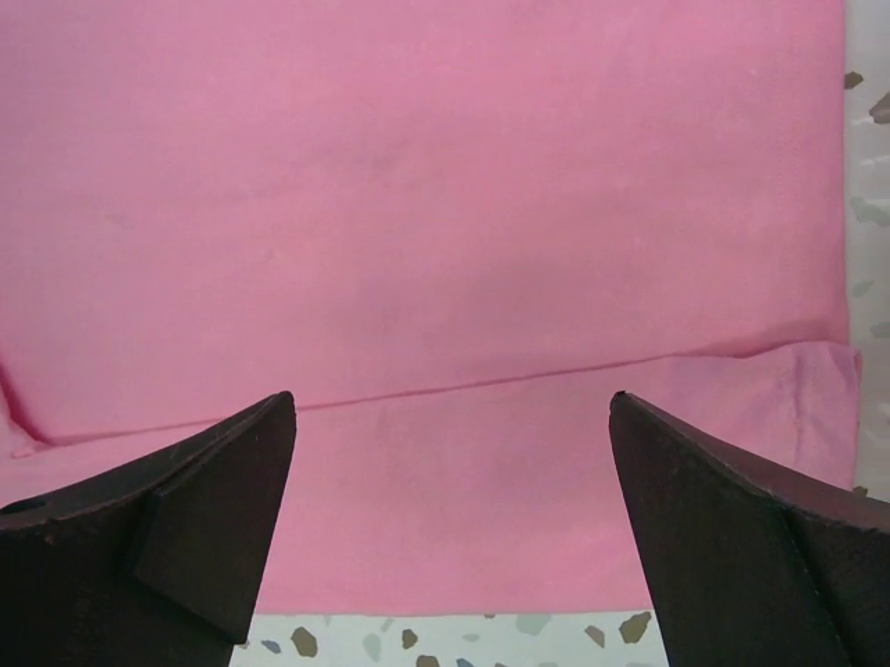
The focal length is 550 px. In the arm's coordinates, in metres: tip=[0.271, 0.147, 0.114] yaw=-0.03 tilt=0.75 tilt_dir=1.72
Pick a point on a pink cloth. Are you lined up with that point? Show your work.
Pink cloth: pixel (348, 204)
Spot straight below the gripper: (491, 348)
Offset right in the image: about -0.066 m
Offset up in the image: about 0.065 m
Image right, in the arm's axes = (cos(yaw), sin(yaw)) = (cos(-0.03), sin(-0.03)) = (1.000, -0.030)
Image up, in the arm's axes = (-sin(yaw), cos(yaw)) = (0.030, 1.000)
Move = offset right * image right + offset up * image up = -0.066 * (1.000, -0.030) + 0.065 * (0.030, 1.000) = (-0.064, 0.067) m
Goal = tip + move = (0.271, 0.147) + (-0.064, 0.067) = (0.207, 0.214) m
Distance to move = sqrt((-0.064)^2 + 0.067^2) = 0.093 m
Lined up (within 0.02 m)? 0.093 >= 0.02, so no
